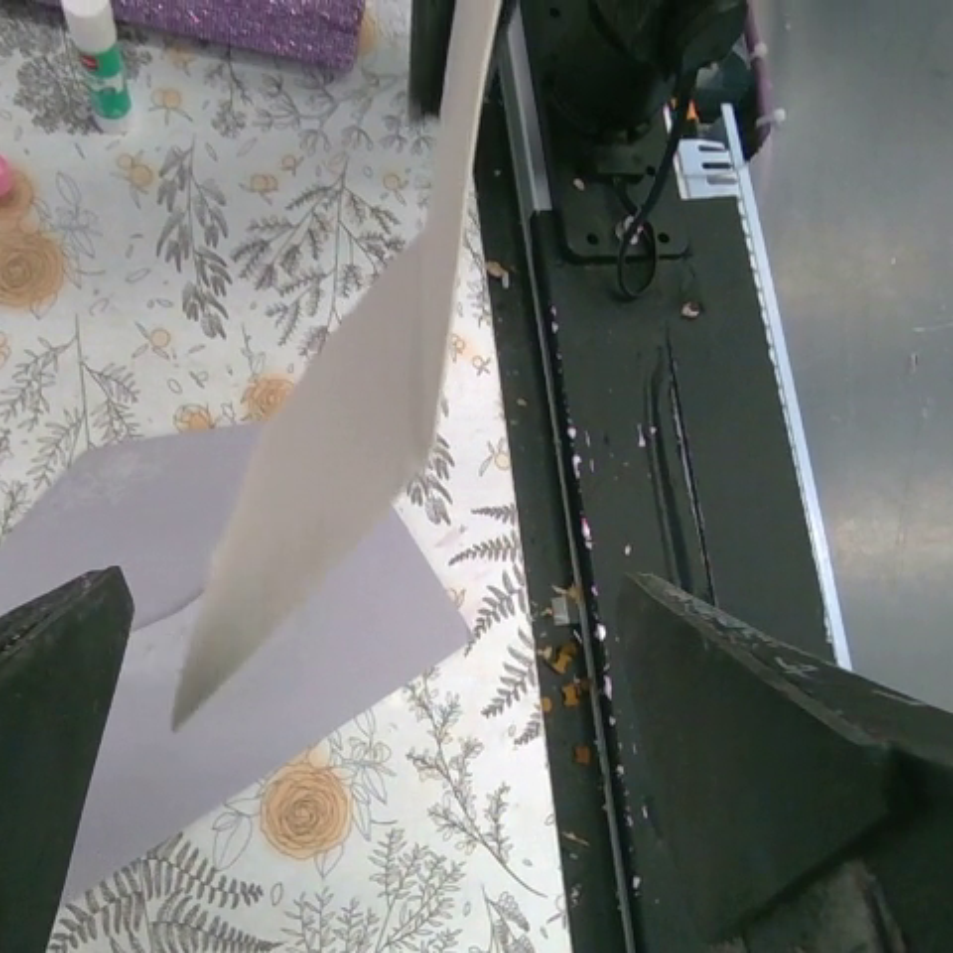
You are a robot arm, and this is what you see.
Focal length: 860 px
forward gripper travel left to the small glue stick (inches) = 12.7
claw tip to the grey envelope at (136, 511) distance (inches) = 10.5
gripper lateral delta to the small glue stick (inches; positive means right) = -4.8
